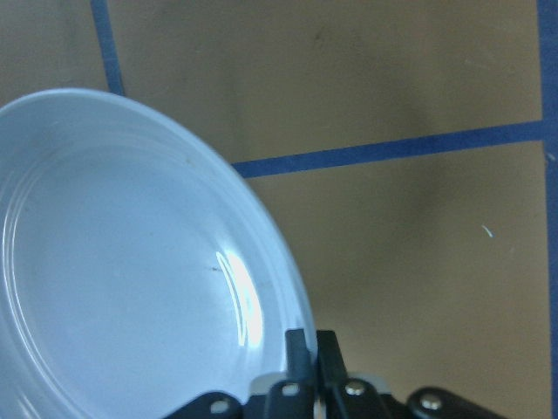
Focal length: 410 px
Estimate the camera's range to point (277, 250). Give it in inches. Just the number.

7.6

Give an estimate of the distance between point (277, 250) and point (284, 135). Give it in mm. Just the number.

74

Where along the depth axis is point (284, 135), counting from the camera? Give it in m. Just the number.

0.233

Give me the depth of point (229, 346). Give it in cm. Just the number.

20.9

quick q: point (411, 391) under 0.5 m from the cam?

Yes.

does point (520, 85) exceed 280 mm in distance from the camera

No.

